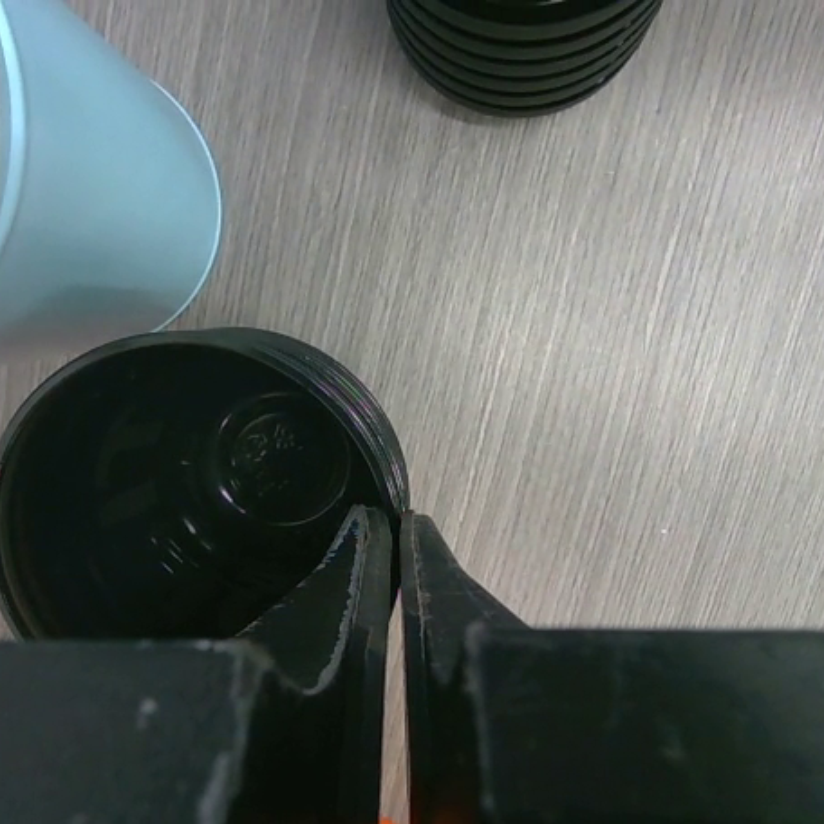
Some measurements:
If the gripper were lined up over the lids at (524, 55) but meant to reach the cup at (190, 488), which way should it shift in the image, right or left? left
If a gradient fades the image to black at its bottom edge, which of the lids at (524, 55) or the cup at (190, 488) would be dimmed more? the cup
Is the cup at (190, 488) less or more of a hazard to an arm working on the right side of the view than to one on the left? less
